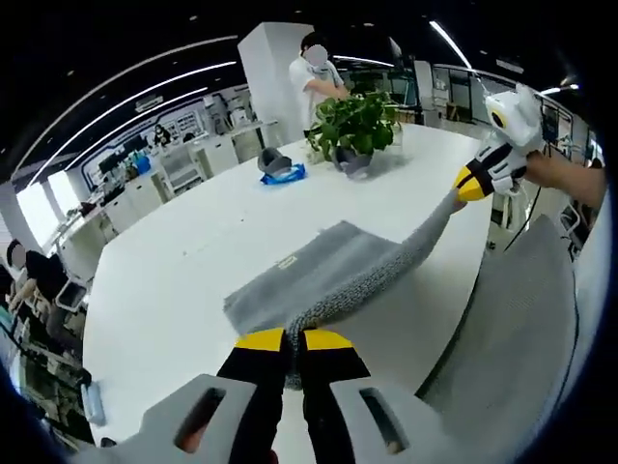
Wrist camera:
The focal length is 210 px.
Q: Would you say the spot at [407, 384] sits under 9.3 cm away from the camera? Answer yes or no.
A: no
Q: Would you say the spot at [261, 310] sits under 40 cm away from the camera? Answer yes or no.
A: yes
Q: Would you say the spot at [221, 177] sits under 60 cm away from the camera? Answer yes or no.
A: no
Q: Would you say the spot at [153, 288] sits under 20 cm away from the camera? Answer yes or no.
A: no
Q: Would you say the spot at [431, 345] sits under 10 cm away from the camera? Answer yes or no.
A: no
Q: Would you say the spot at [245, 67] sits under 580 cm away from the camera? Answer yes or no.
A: yes
